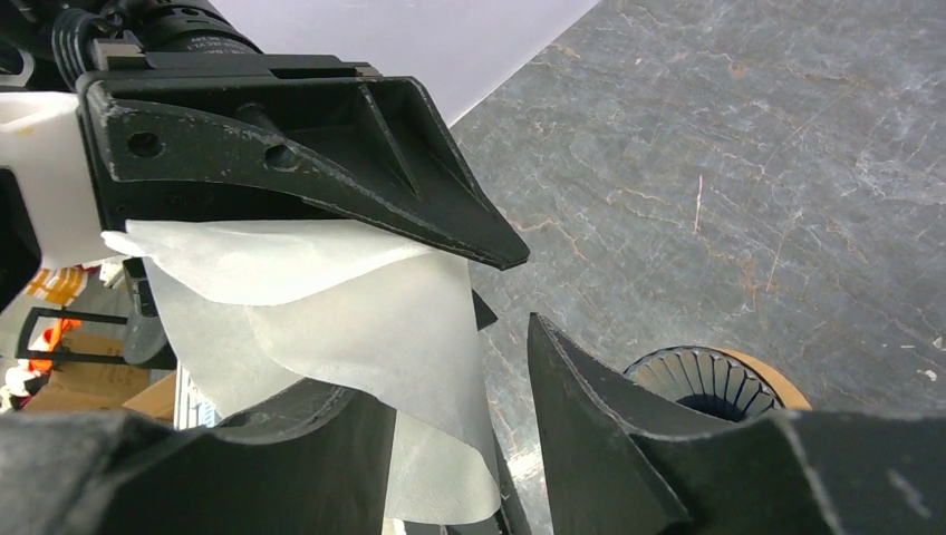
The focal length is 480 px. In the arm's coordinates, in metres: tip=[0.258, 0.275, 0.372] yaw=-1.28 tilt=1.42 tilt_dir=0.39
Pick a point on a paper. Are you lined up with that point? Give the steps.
Paper: pixel (373, 333)
Spot straight below the gripper: (464, 325)
Error right in the image ≈ -0.010 m
Error up in the image ≈ -0.010 m
Image right, in the arm's axes = (cos(yaw), sin(yaw)) = (cos(-1.28), sin(-1.28)) = (0.287, -0.958)
Image up, in the arm's axes = (-sin(yaw), cos(yaw)) = (0.958, 0.287)
Move = error right × image right + error up × image up = -0.010 × (0.287, -0.958) + (-0.010) × (0.958, 0.287) = (-0.012, 0.007) m
New position = tip + move = (0.258, 0.275) + (-0.012, 0.007) = (0.246, 0.282) m
Length of the move = √((-0.012)² + 0.007²) = 0.014 m
Lined up (within 0.02 m)? 0.014 < 0.02, so yes
